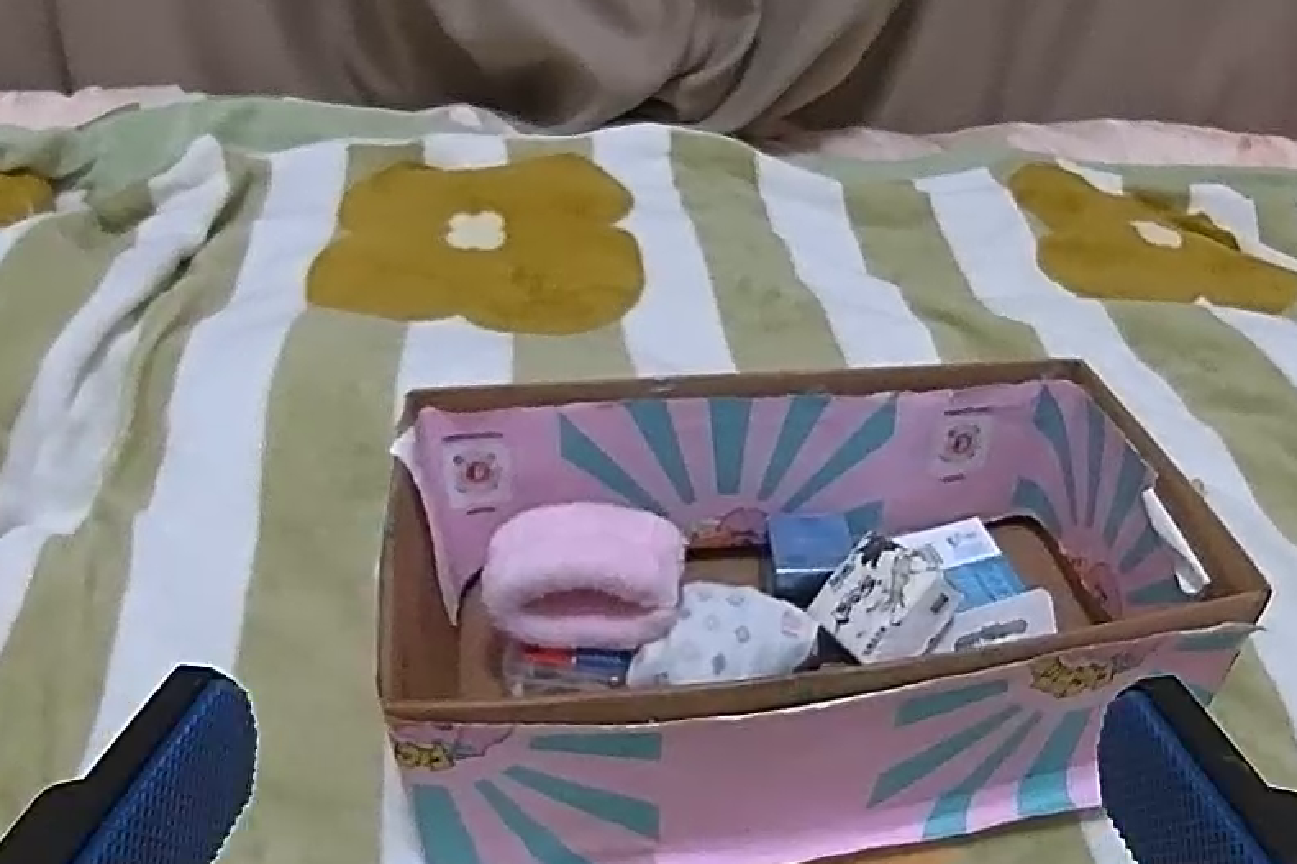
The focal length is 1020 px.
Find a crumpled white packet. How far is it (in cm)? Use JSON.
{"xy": [727, 636], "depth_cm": 41.3}
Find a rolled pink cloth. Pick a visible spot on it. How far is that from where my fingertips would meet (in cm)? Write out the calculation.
Where the fingertips would meet: at (676, 685), depth ≈ 13.1 cm
Rolled pink cloth: at (586, 576), depth ≈ 40.0 cm
Forward = object depth − fingertip depth = 40.0 − 13.1 = 26.9 cm
Right of the fingertips ≈ -3.6 cm
Down from the fingertips ≈ 2.7 cm
Total distance = √(forward² + right² + down²) = √(26.9² + (-3.6)² + 2.7²) = 27.3 cm
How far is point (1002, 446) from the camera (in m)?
0.491
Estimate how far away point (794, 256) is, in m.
0.789
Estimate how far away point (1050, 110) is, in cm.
105.6
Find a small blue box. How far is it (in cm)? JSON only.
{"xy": [810, 543], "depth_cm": 47.1}
